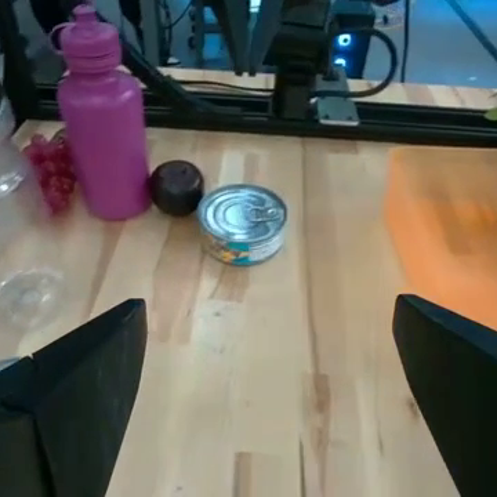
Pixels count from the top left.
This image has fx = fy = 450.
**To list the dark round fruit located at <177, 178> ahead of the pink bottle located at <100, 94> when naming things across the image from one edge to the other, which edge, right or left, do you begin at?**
right

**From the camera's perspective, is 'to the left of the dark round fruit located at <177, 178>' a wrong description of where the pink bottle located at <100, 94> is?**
no

